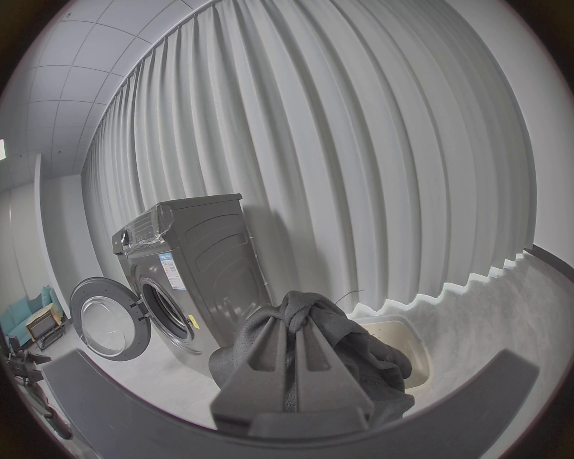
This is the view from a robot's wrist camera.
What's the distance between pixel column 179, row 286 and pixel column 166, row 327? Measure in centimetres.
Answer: It comes to 44.8 cm.
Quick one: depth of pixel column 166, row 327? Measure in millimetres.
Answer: Estimated at 542 mm.
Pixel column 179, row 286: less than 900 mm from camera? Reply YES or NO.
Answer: YES
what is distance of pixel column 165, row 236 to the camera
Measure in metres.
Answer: Estimated at 0.332 m.
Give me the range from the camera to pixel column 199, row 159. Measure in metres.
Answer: Somewhere near 0.915 m.
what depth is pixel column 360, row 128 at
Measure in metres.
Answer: It's about 0.617 m away.
